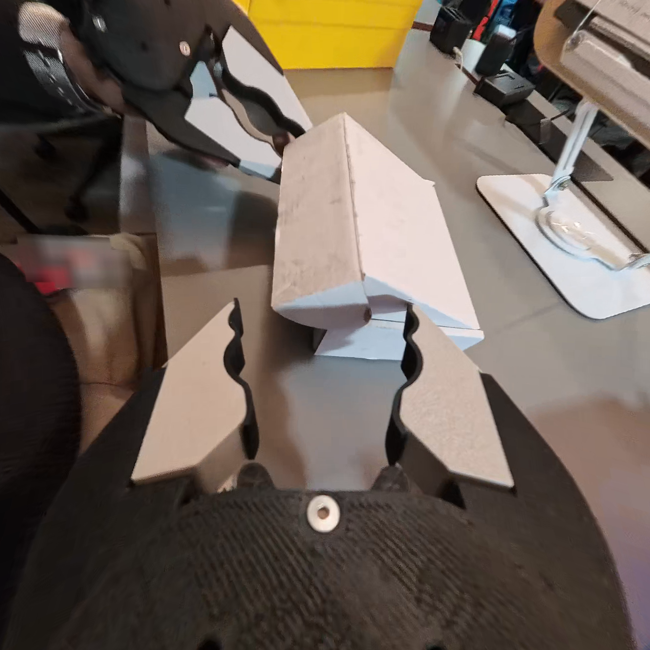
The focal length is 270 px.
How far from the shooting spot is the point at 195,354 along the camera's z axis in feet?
0.31

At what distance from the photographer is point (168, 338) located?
186 mm

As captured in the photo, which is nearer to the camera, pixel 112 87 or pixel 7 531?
pixel 7 531

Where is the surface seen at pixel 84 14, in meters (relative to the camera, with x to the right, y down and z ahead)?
(-0.129, -0.167, 0.147)

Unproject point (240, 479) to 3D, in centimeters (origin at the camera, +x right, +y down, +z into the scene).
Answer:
(-1.8, 3.3, 5.9)

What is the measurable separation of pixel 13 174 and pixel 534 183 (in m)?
1.70

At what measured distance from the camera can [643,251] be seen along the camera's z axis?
1.212ft

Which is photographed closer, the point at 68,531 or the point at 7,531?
the point at 68,531

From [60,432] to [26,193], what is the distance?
140.6cm

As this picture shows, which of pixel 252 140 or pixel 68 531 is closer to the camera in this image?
pixel 68 531

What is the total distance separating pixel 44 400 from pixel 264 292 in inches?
6.19

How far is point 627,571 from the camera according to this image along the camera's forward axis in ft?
0.58

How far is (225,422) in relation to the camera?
0.232 feet

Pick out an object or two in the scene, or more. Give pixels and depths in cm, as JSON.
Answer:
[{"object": "grey table", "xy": [527, 387], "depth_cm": 22.8}, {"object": "yellow bin", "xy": [334, 31], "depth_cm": 39.0}, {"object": "brown cardboard box", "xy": [105, 333], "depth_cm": 25.7}, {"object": "white mailer box", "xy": [387, 225], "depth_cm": 15.9}]

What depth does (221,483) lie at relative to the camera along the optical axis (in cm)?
6.8

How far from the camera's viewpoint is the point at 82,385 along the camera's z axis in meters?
0.22

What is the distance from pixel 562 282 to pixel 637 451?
6.59 inches

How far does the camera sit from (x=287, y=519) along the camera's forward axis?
1.93 inches
